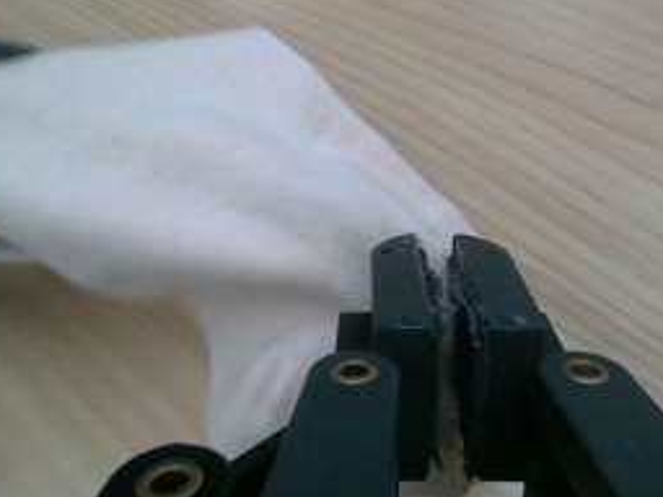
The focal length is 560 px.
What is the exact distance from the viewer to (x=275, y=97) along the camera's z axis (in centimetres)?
11.8

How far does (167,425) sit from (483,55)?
0.15 meters

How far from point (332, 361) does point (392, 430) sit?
15mm

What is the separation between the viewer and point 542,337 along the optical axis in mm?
73

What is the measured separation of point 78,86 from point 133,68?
0.01 meters

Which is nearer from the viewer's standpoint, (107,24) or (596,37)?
(596,37)

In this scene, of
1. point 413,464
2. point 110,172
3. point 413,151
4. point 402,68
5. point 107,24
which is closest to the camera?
point 413,464

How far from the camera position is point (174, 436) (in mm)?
119

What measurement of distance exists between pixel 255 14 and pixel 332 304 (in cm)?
14.8

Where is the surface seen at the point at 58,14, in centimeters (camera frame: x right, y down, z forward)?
(-10.3, -8.9, 22.6)

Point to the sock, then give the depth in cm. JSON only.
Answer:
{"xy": [141, 164], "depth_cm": 9.9}

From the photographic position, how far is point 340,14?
0.20m

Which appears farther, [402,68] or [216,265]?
[402,68]

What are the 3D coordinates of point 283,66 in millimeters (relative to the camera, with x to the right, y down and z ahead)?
(-10, -40, 124)

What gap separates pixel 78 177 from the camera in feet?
0.31

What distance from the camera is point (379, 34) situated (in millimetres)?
196

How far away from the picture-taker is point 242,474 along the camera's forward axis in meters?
0.06

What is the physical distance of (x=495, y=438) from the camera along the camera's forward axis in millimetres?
76
